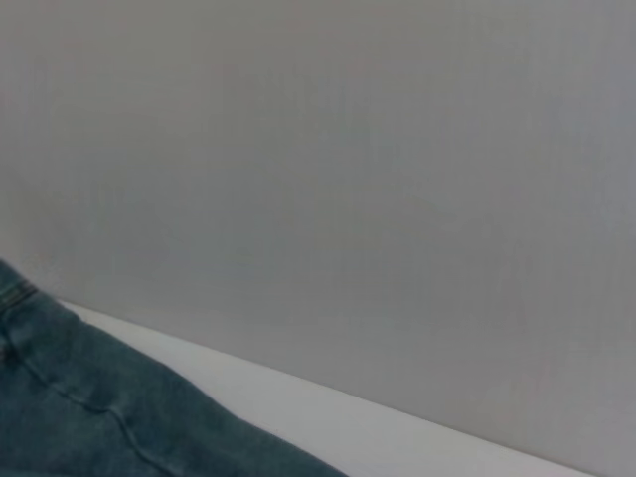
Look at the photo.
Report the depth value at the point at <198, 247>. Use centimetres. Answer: 40.4 centimetres
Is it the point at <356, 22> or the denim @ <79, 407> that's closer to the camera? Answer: the point at <356, 22>
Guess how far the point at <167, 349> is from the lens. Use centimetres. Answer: 42.5 centimetres
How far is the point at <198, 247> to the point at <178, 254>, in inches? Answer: 0.8 inches
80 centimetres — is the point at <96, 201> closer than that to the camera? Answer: yes
